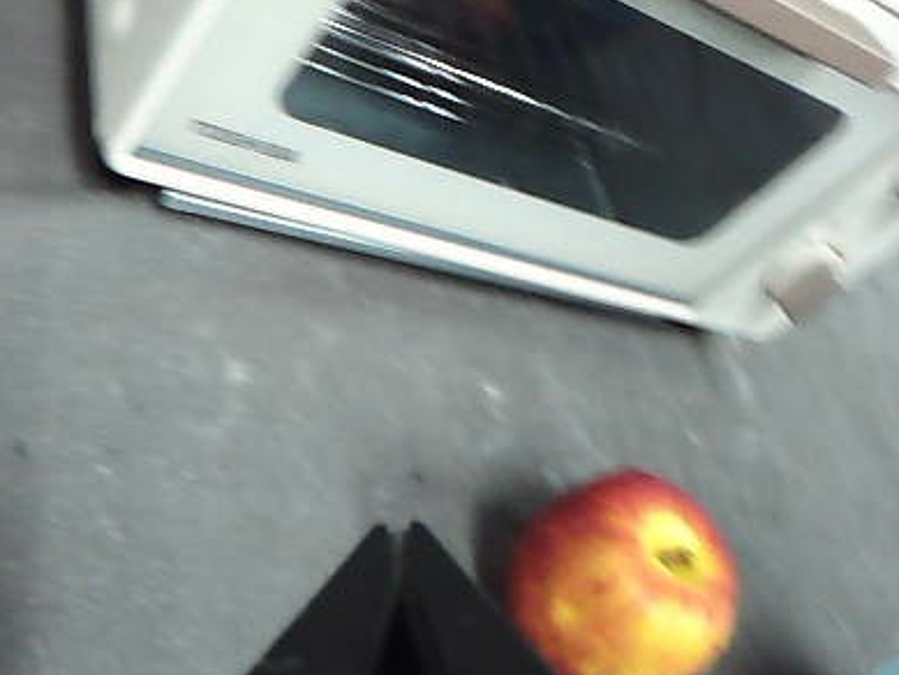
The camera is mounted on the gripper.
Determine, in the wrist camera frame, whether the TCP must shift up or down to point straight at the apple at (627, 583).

down

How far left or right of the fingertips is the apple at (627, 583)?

2.8in to the right

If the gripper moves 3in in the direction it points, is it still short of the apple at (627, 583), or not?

yes

